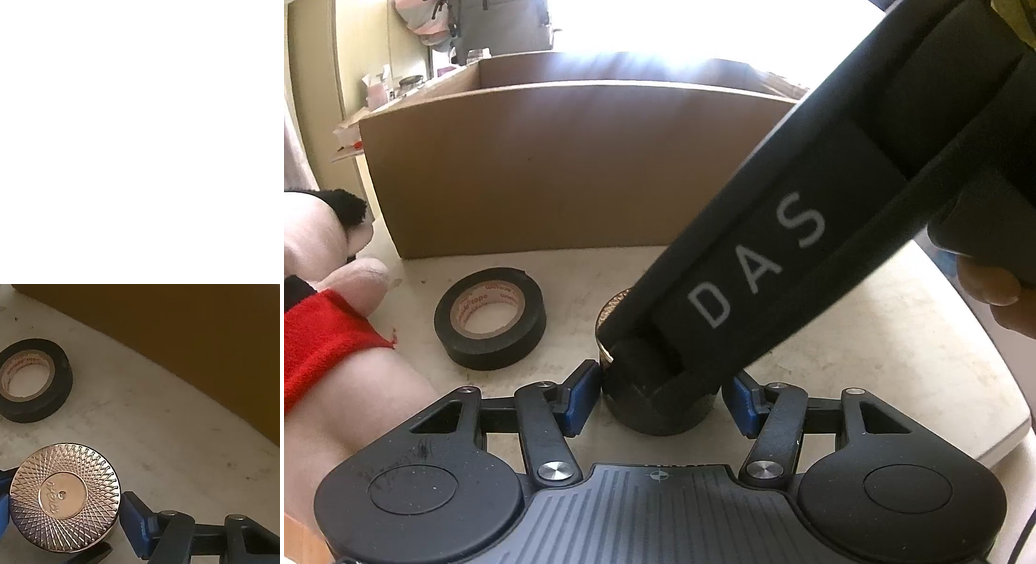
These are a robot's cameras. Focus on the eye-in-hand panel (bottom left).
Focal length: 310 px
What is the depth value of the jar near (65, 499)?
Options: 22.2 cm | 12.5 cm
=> 12.5 cm
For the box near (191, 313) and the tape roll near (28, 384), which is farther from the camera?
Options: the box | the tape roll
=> the tape roll
